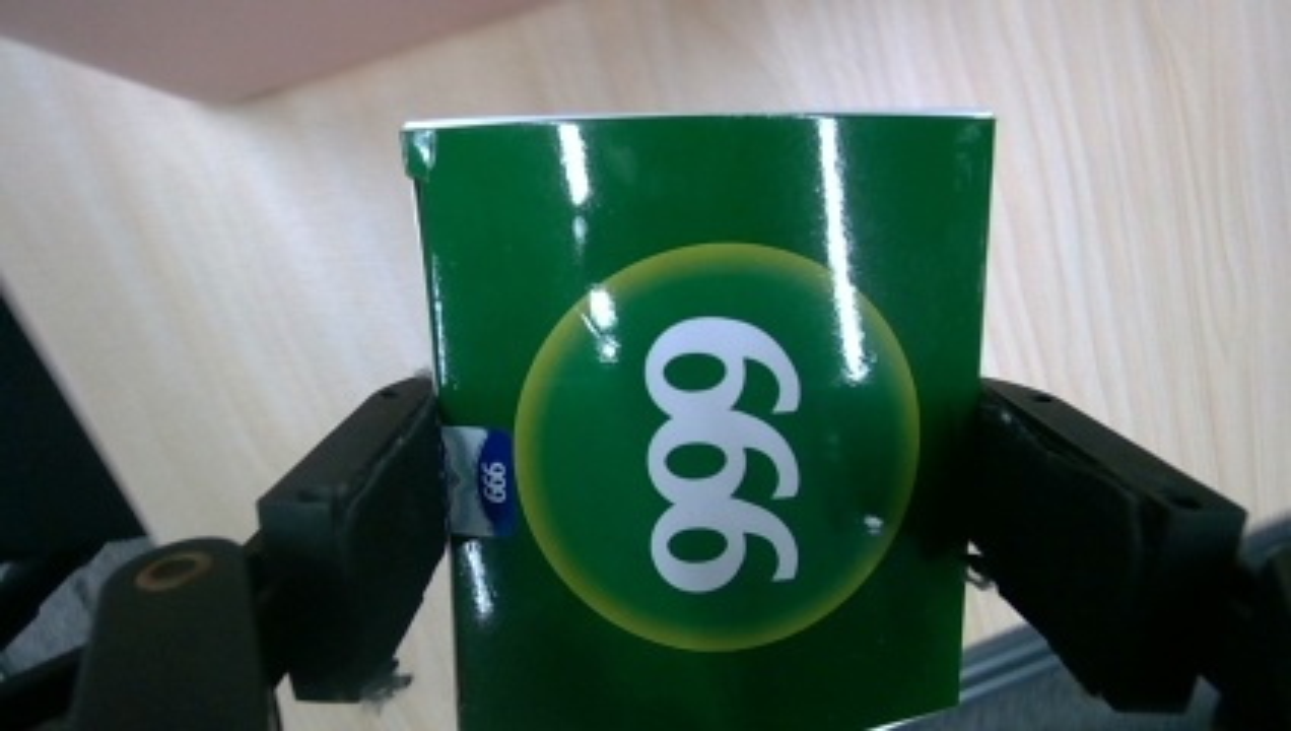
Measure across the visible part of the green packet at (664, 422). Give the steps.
Actual span ≈ 6.7 cm
Endpoints: (445, 425), (966, 419)
Span in the image = sqrt((966 - 445)^2 + (425 - 419)^2) = 521 px
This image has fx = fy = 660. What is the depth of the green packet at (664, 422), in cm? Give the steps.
Depth = focal length * actual span / span in the image = 660 * 6.7 / 521 = 8.5 cm
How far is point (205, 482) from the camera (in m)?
0.236
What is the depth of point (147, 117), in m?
0.209
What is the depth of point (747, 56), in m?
0.229
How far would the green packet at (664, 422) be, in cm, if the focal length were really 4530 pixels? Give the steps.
Depth = focal length * actual span / span in the image = 4530 * 6.7 / 521 = 58.3 cm
